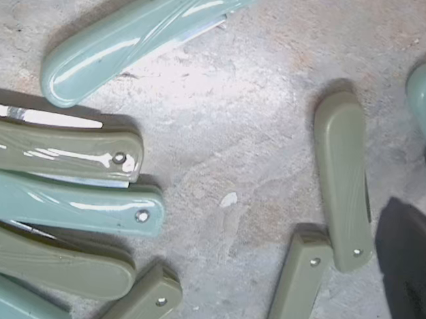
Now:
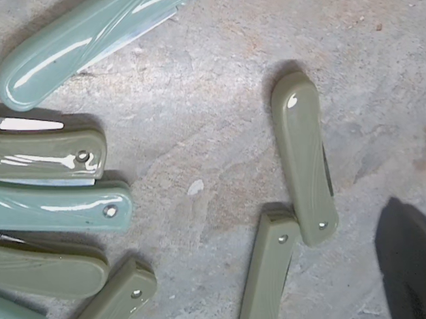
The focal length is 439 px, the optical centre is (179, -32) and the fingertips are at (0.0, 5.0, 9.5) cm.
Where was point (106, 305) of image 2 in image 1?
[130, 309]
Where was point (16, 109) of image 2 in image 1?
[58, 104]
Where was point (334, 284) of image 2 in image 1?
[363, 314]
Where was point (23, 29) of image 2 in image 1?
[70, 24]
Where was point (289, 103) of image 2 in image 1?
[333, 123]
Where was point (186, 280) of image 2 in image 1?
[212, 292]
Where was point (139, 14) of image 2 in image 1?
[187, 19]
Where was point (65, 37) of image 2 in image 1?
[112, 36]
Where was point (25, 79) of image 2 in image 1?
[68, 75]
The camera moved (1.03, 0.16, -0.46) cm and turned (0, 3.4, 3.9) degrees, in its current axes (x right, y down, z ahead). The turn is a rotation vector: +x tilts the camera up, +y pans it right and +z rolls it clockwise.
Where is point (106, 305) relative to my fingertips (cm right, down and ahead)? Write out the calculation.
Match in image 1: (130, 309)
Lens distortion: small
With the camera's turn undone = (130, 309) rotated by (0, -3.4, -3.9) degrees = (127, 315)
Parallax in x = 127 - 106 = 21 px
Pixels from centre = 127 - 179 = -52 px
Depth = (focal length × move right - pixels from centre × move ahead) / parallax = (439 × 1.03 - (-52) × (-0.46)) / 21 = (452.17 - 23.92) / 21 = 428.25 / 21 = 20.4 cm
Right of the camera ≈ -3.4 cm
Down from the camera ≈ 14.6 cm
Offset = (right, down, depth) - fingertips = (-3.4, 14.6, 20.4) - (0.0, 5.0, 9.5) = (-3.4, 9.6, 10.9) cm
Is that point where the fingertips would close? no
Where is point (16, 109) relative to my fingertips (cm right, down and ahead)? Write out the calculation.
Match in image 1: (58, 104)
Lens distortion: small
With the camera's turn undone = (58, 104) rotated by (0, -3.4, -3.9) degrees = (39, 115)
Parallax in x = 39 - 16 = 23 px
Pixels from centre = 39 - 179 = -140 px
Depth = (focal length × move right - pixels from centre × move ahead) / parallax = (439 × 1.03 - (-140) × (-0.46)) / 23 = (452.17 - 64.4) / 23 = 387.77 / 23 = 16.9 cm
Right of the camera ≈ -6.3 cm
Down from the camera ≈ 5.0 cm
Offset = (right, down, depth) - fingertips = (-6.3, 5.0, 16.9) - (0.0, 5.0, 9.5) = (-6.3, 0.0, 7.4) cm
Is that point where the fingertips would close? no
